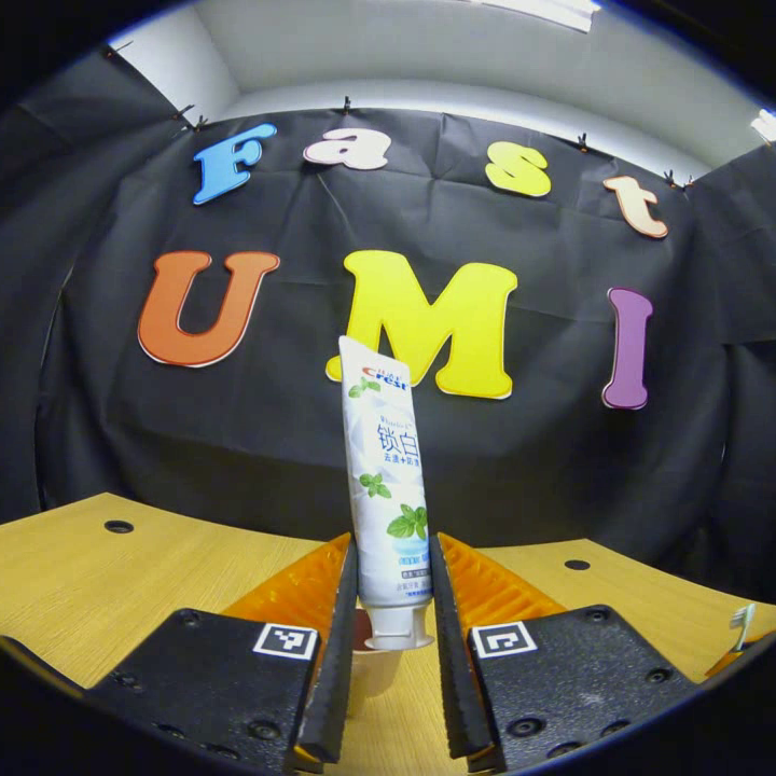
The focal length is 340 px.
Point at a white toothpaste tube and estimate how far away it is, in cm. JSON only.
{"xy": [388, 513], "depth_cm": 13.0}
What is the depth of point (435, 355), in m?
0.621
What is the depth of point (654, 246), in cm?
68.9
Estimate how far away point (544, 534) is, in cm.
62.8
